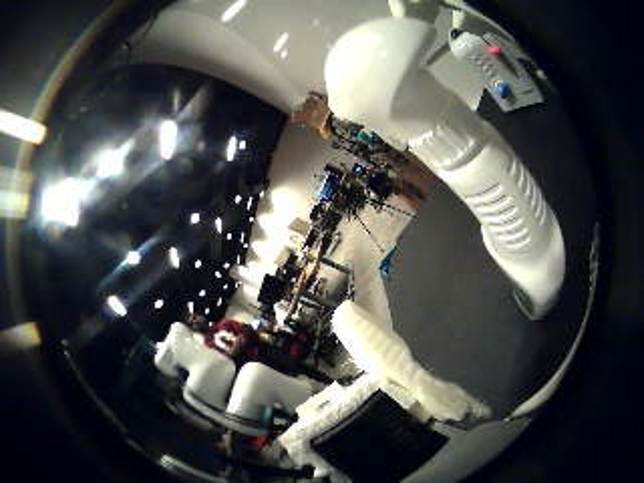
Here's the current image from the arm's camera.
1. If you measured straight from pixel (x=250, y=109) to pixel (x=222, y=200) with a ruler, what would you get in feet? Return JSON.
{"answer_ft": 9.2}
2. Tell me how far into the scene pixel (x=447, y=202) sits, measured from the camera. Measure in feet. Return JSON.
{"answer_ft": 0.9}
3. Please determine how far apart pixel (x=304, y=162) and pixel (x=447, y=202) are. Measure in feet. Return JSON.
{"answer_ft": 18.8}
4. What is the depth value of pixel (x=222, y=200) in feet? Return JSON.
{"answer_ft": 13.3}
